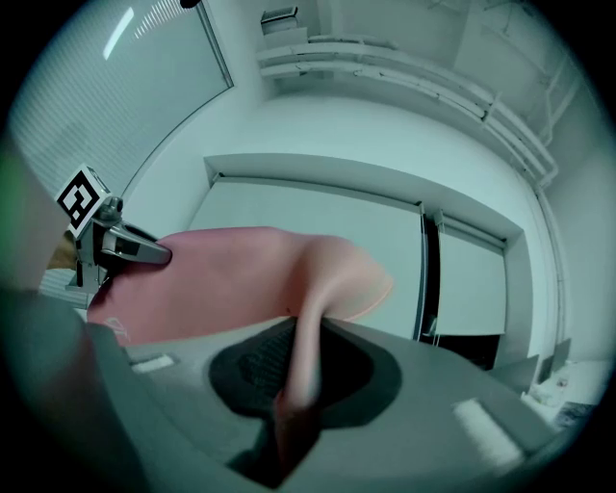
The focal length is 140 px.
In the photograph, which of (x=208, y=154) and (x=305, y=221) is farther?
(x=208, y=154)

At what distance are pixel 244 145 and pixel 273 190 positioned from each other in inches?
13.56

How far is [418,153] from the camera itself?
0.60m

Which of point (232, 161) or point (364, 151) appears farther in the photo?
point (232, 161)

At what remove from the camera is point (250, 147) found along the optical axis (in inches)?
27.81

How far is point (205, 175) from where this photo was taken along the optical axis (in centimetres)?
79.9

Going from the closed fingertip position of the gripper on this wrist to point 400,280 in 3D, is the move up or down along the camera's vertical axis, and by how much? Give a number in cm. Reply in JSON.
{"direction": "down", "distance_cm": 9.7}

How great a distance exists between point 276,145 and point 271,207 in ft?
1.13

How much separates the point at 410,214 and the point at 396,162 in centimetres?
26.8

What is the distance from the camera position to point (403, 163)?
1.882 feet

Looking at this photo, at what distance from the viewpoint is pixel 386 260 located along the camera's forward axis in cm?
58.3

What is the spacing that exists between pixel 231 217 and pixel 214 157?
43.8 cm

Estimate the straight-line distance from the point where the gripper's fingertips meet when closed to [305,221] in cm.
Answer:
59.1

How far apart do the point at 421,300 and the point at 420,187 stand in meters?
0.53

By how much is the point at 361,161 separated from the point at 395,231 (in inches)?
14.16

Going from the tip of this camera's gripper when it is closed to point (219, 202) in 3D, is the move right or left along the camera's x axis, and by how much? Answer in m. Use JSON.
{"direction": "left", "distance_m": 0.522}

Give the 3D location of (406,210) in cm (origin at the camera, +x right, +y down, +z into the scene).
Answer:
(50.3, -18.0, 65.4)

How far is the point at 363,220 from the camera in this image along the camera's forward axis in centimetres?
65.2

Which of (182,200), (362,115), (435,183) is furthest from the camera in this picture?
(362,115)

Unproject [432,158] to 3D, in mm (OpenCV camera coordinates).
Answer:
(691, -486, 591)

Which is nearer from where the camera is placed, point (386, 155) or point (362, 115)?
point (386, 155)

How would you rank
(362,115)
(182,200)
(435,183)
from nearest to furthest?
(435,183), (182,200), (362,115)

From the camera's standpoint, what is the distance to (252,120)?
87.6cm

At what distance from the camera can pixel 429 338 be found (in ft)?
1.58

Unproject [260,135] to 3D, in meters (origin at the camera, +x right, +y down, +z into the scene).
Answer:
(-0.301, -0.689, 0.757)

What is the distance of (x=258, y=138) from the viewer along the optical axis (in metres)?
0.74

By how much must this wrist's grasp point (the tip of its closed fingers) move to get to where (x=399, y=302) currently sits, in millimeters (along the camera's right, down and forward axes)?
(384, 184, 415)
